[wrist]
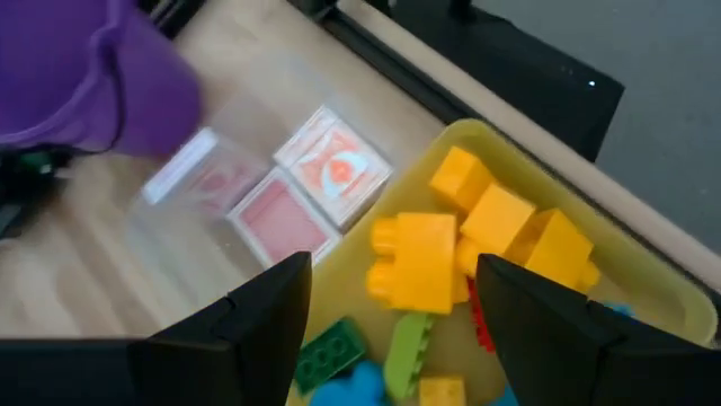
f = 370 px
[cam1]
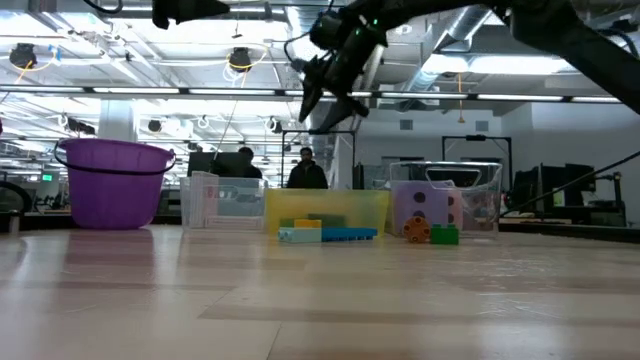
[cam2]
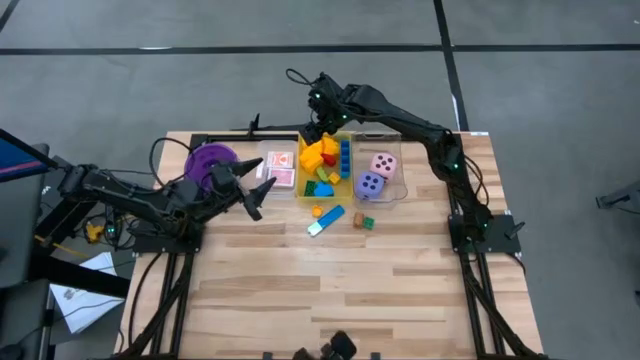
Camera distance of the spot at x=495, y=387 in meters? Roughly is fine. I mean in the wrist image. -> 0.27 meters
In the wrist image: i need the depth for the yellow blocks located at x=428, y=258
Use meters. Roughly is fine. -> 0.24 meters
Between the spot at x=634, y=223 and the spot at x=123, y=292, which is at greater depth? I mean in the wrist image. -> The spot at x=123, y=292
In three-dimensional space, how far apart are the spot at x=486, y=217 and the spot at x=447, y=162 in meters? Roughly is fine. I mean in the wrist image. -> 0.04 meters
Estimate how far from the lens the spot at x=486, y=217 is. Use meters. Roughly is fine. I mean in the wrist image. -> 0.23 meters
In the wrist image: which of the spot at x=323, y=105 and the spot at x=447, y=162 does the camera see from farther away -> The spot at x=323, y=105
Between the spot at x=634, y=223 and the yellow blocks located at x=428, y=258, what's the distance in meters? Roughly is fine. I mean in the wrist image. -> 0.15 meters
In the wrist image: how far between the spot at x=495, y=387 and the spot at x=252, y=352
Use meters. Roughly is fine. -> 0.26 meters
